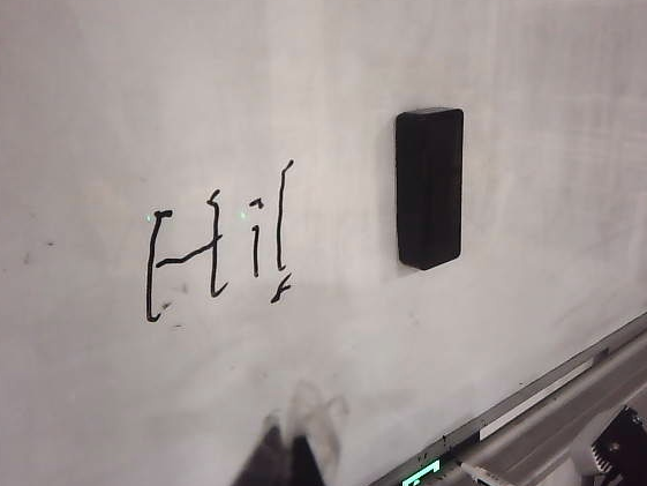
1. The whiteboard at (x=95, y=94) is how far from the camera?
26.9 cm
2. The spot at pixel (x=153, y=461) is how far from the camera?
34.0 cm
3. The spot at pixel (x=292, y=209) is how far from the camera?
35.9 cm
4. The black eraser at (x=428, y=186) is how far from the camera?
40.2 cm
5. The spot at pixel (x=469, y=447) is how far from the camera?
56.2 cm
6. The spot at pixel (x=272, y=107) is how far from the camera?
33.2 cm
